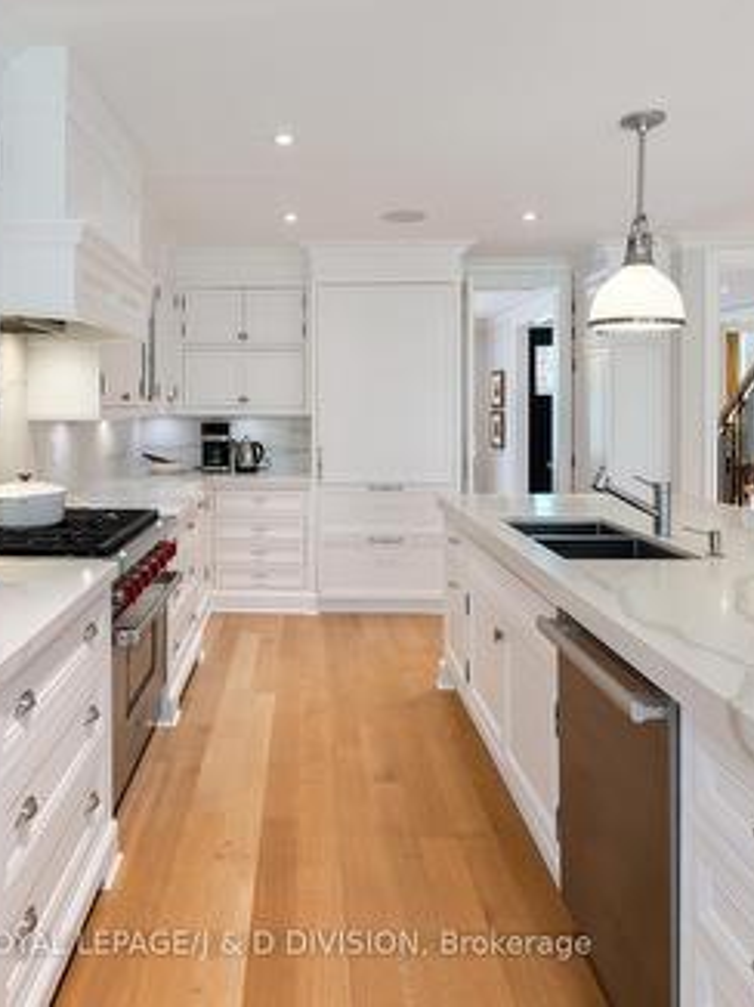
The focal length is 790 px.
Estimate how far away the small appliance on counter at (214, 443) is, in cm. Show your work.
Edge pixels: (216, 420), (216, 472)
Physical size ≈ 36.8 cm
Size in the image = 472 − 420 = 52 px
Depth = focal length × physical size / size in the image = 790 × 36.8 / 52 = 559.1 cm
